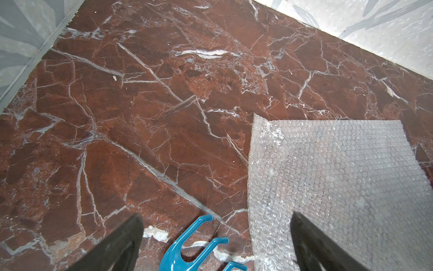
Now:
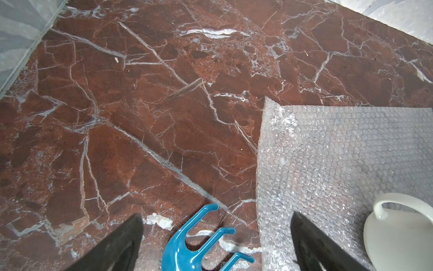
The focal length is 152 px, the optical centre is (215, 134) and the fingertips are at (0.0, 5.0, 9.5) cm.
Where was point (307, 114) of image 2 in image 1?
[292, 127]
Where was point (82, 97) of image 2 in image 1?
[80, 114]
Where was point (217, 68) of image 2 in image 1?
[209, 85]
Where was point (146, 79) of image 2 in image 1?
[143, 96]
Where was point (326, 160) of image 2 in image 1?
[311, 169]
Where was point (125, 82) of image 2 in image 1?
[122, 99]
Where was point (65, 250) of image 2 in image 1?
[60, 267]
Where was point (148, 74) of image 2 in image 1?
[145, 91]
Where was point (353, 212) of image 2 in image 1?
[336, 218]
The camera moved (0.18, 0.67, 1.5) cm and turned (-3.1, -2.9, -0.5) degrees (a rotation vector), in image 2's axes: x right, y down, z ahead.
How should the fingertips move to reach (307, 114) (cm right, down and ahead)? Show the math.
In image 1: (292, 127)
Lens distortion: small
With the camera's turn undone = (292, 127) rotated by (3.1, 2.9, 0.5) degrees = (302, 119)
Parallax in x = 302 - 307 = -5 px, too small to triangulate
Estimated depth ≈ 25.2 cm
Right of the camera = (x - centre x) * depth / focal length = (307 - 215) * 25.2 / 152 = 15.3 cm
Down from the camera = (y - centre y) * depth / focal length = (114 - 134) * 25.2 / 152 = -3.3 cm
From the fingertips = (right, down, depth) - fingertips = (15.3, -3.3, 25.2) - (0.0, 5.0, 9.5) = (15.3, -8.3, 15.7) cm
Would the fingertips close on that exact spot? no
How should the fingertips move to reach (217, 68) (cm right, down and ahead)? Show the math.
In image 1: (209, 85)
Lens distortion: small
With the camera's turn undone = (209, 85) rotated by (3.1, 2.9, 0.5) degrees = (217, 76)
Parallax in y = 76 - 68 = 8 px, too small to triangulate
Estimated depth ≈ 24.5 cm
Right of the camera ≈ 0.2 cm
Down from the camera ≈ -10.1 cm
From the fingertips = (right, down, depth) - fingertips = (0.2, -10.1, 24.5) - (0.0, 5.0, 9.5) = (0.2, -15.1, 15.0) cm
Would the fingertips close on that exact spot? no
